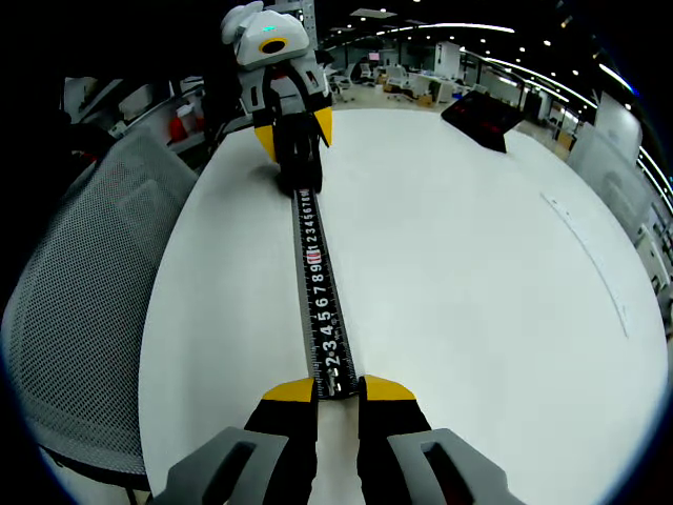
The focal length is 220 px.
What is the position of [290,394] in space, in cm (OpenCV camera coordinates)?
(-2.1, 5.4, 8.2)

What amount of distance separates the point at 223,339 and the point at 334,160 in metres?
0.266

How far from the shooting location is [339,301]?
15.6 centimetres

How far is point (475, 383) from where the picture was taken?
0.113 metres

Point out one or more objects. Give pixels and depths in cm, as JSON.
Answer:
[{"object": "blade", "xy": [318, 296], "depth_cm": 15.5}]

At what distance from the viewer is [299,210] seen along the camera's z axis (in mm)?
212

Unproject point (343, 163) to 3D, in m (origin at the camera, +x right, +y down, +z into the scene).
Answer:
(0.005, -0.143, 0.284)

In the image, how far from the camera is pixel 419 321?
14.4cm

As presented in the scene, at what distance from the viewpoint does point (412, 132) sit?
0.367 m

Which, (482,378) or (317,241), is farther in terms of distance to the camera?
(317,241)

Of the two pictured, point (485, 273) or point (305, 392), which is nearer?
point (305, 392)

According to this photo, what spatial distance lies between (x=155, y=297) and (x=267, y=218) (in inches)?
5.80

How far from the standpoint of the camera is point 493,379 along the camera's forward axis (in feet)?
0.367

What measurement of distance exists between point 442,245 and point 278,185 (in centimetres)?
20.2

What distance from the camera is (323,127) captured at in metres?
0.231

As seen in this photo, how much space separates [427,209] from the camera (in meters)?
0.213

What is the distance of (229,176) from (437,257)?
0.310 meters

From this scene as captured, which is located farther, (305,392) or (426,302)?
(426,302)
